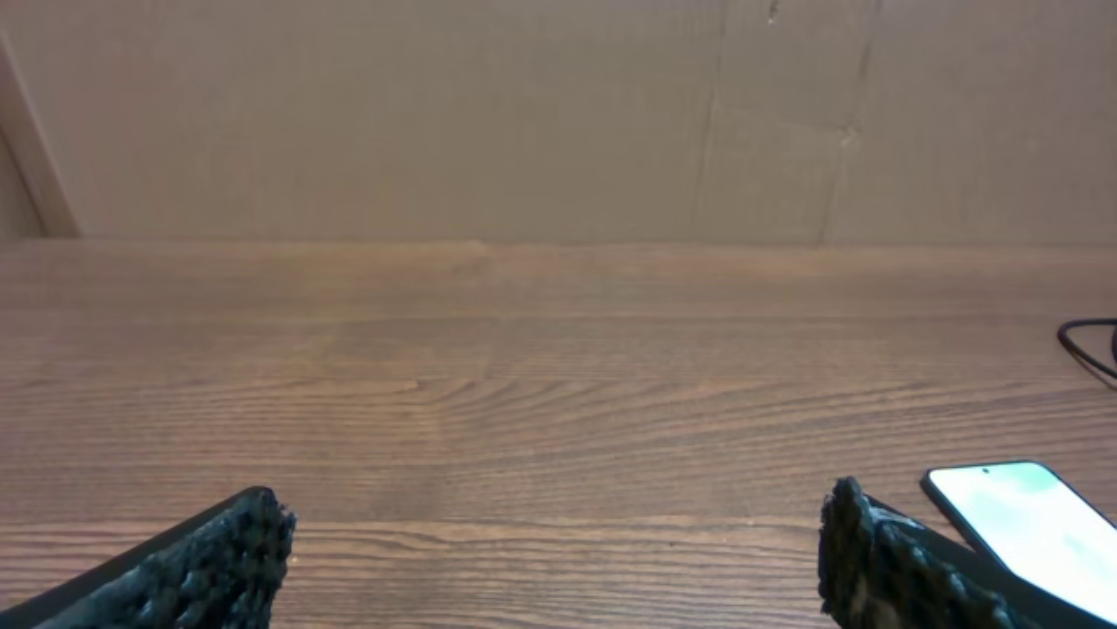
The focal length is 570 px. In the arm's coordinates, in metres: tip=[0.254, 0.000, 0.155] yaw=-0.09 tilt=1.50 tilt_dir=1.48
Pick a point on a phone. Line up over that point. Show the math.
Phone: at (1025, 521)
Where the gripper would land: below the picture
Offset right in the picture ≈ 0.250 m
Offset up in the picture ≈ 0.135 m
Picture right, in the arm's axes = (cos(yaw), sin(yaw)) = (cos(-0.09), sin(-0.09)) = (0.996, -0.090)
Picture up, in the arm's axes = (-sin(yaw), cos(yaw)) = (0.090, 0.996)
Move = offset right × picture right + offset up × picture up = 0.250 × (0.996, -0.090) + 0.135 × (0.090, 0.996) = (0.261, 0.112) m
Target = tip + move = (0.254, 0.000) + (0.261, 0.112) = (0.515, 0.112) m
Distance to move = √(0.261² + 0.112²) = 0.284 m
Lined up to begin with (within 0.02 m)? 0.284 ≥ 0.02, so no
